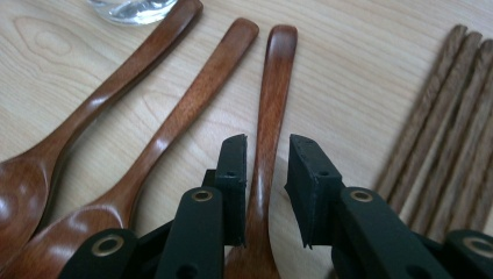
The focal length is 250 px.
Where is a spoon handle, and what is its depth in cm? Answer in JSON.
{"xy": [162, 41], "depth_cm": 13.8}
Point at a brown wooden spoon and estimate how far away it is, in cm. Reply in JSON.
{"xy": [42, 258], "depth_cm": 9.8}
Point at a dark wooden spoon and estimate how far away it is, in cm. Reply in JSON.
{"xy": [29, 171], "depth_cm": 10.9}
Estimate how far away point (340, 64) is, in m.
0.139
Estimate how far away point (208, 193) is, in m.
0.070
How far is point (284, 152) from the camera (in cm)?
12.4
